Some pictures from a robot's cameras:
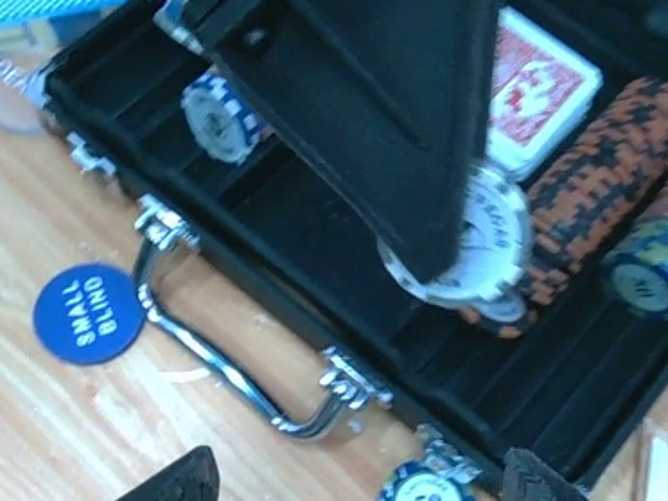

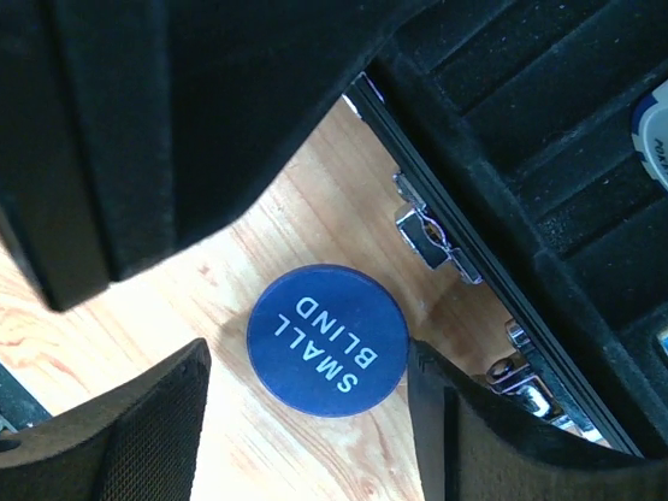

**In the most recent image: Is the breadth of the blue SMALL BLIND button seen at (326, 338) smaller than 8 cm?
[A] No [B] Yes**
B

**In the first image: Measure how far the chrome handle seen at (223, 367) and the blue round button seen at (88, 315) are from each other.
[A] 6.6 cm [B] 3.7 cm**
A

